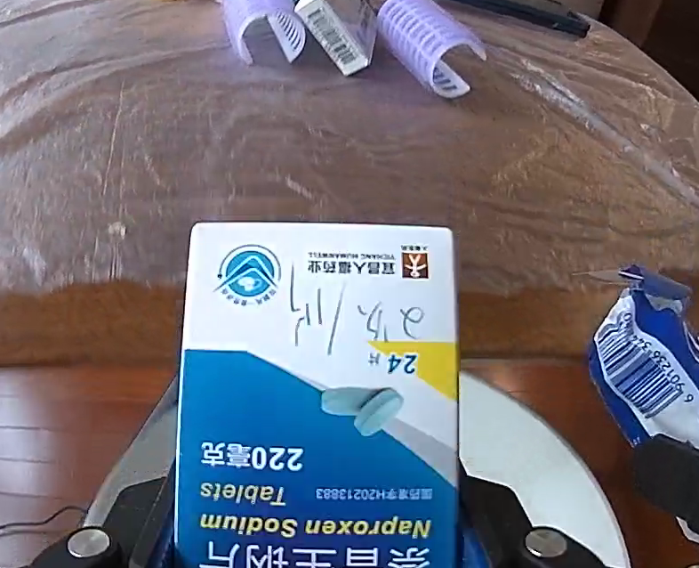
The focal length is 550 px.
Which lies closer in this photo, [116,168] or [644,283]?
[644,283]

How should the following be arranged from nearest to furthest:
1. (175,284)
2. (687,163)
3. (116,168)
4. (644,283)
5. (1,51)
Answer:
1. (644,283)
2. (175,284)
3. (116,168)
4. (1,51)
5. (687,163)

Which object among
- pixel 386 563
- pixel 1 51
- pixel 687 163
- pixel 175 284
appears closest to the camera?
pixel 386 563

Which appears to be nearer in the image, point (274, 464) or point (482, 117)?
point (274, 464)

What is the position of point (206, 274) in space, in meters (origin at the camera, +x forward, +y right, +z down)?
(0.085, -0.023, -0.002)

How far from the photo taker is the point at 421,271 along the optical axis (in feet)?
0.286

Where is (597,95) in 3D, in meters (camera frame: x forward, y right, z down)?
(0.351, 0.180, -0.137)

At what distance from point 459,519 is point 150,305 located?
124 millimetres

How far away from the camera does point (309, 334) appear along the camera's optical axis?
0.272 ft

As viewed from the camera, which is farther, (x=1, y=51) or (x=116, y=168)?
(x=1, y=51)

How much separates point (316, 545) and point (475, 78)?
311mm

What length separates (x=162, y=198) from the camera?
0.660 feet

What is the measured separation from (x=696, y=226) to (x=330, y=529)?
288mm

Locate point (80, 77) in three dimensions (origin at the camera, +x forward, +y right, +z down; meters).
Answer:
(0.252, -0.141, -0.112)

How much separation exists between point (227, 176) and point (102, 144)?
61 millimetres

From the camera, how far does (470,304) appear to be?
0.195m

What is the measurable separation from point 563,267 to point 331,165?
108 mm

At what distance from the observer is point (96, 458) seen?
906mm

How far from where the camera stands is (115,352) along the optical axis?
0.155 m

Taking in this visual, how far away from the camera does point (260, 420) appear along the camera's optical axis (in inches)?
3.11

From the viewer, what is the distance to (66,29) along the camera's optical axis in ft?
0.953

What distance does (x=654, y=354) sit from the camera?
12.1cm

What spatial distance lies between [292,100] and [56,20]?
193 mm
